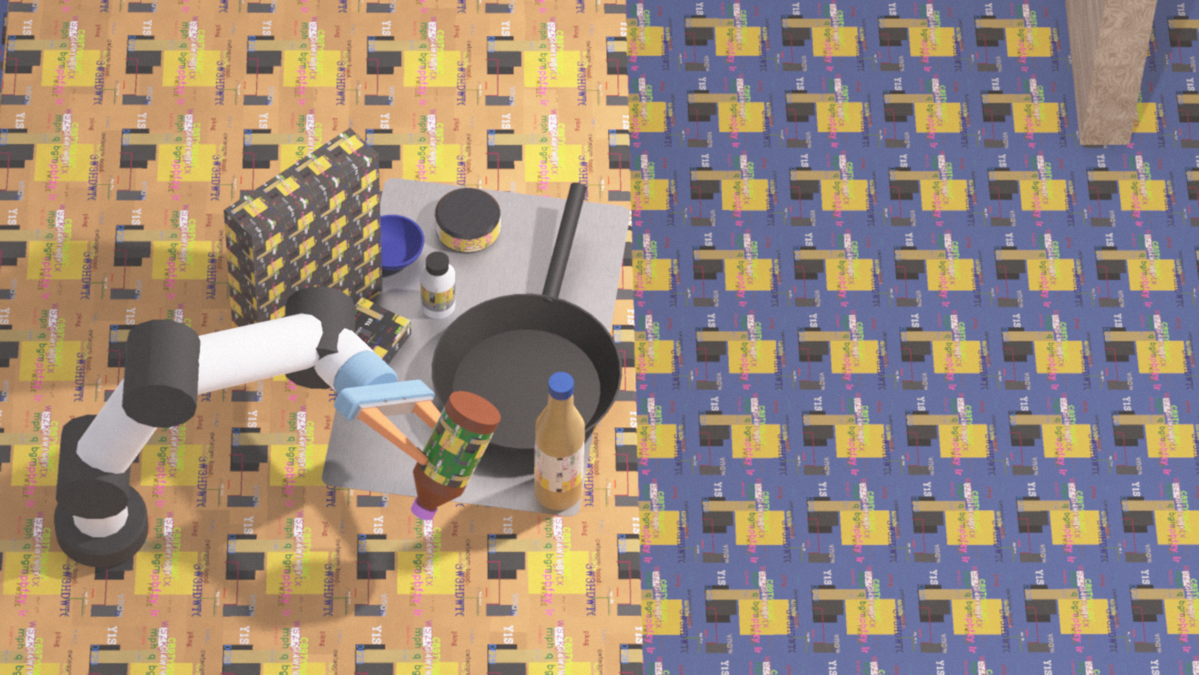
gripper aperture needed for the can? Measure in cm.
To fit around the can, the fingers should spread 8 cm.
